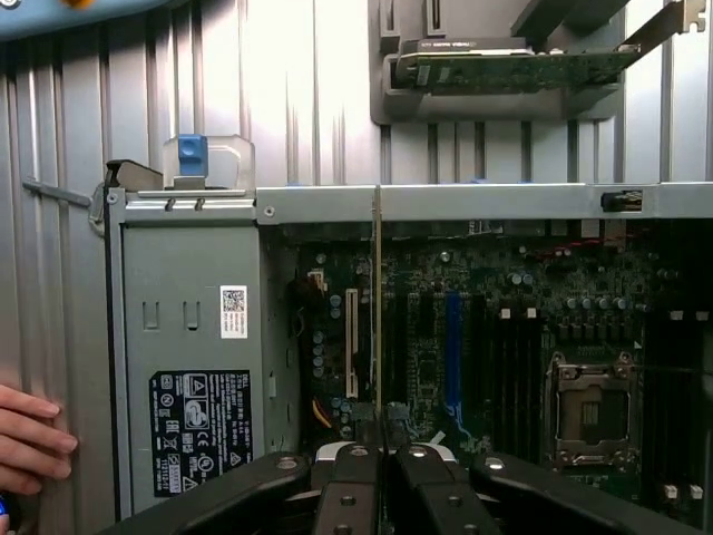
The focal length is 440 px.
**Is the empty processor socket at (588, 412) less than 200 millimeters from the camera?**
Nope

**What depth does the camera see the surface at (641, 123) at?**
About 369 millimeters.

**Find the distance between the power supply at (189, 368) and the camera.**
That's 213 millimeters.

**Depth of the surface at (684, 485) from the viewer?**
Approximately 351 millimeters.

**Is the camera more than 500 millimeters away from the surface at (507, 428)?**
Nope

